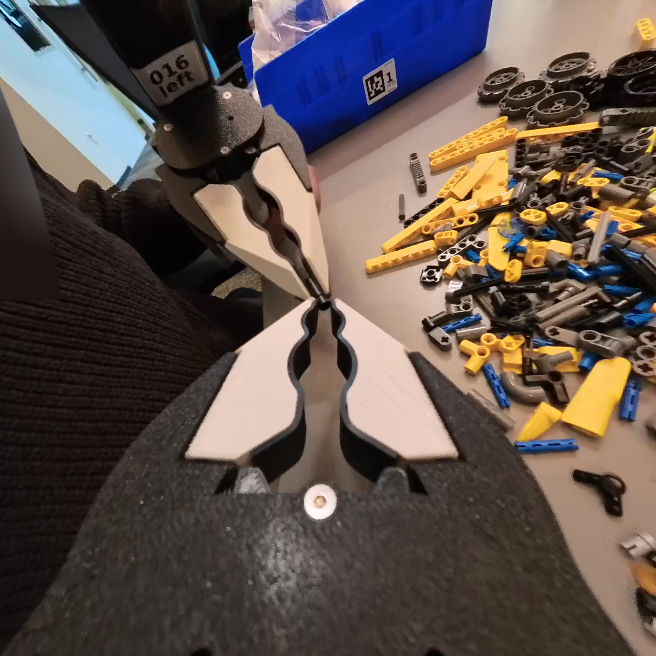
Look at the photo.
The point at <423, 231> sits 22 cm from the camera.
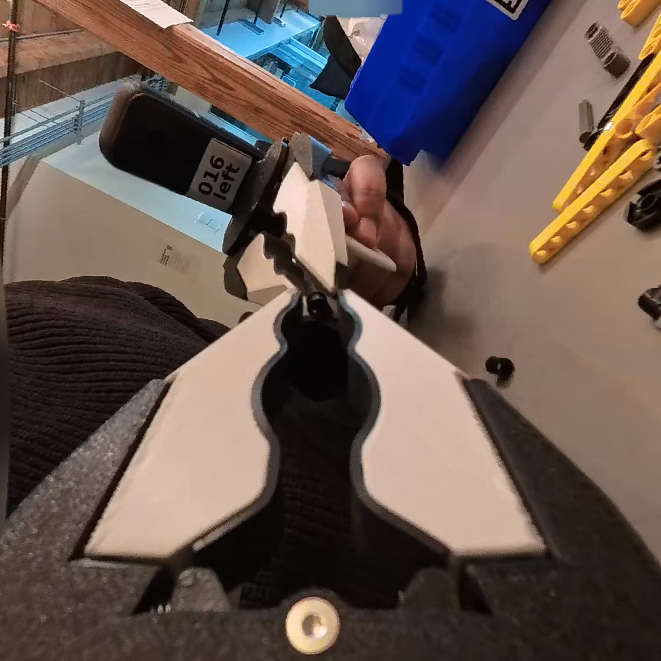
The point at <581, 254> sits 18 cm from the camera.
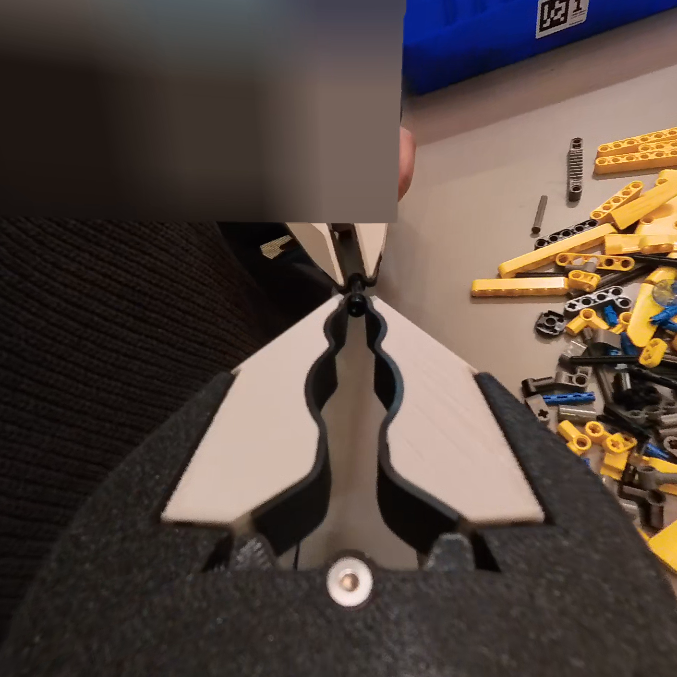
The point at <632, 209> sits 22 cm from the camera.
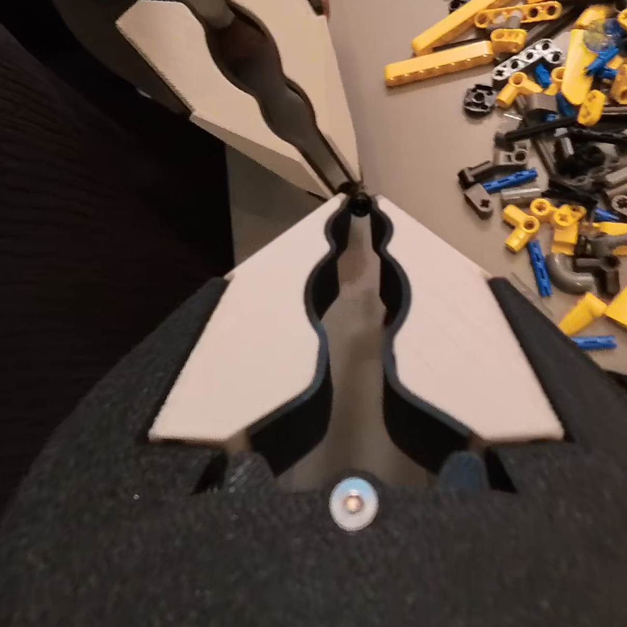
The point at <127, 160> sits 23 cm from the camera.
